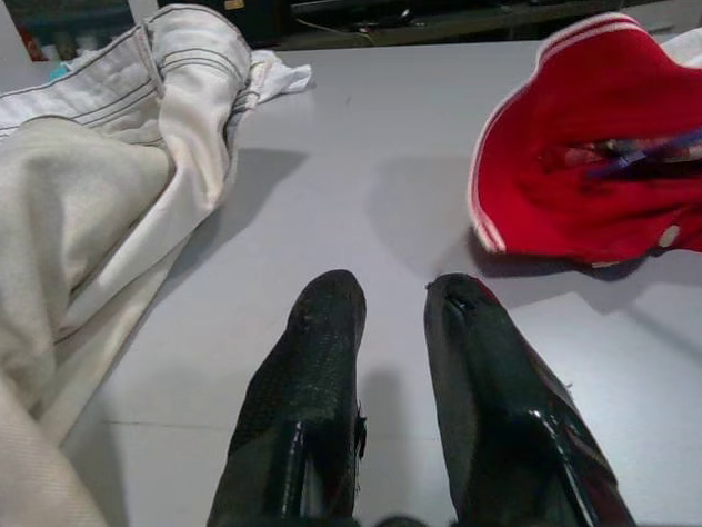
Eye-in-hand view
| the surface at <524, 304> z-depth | 20 cm |
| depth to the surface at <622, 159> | 24 cm |
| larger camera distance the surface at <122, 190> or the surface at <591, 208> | the surface at <591, 208> |
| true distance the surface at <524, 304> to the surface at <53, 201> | 20 cm |
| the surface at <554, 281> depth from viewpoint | 21 cm |
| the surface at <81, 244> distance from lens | 18 cm |
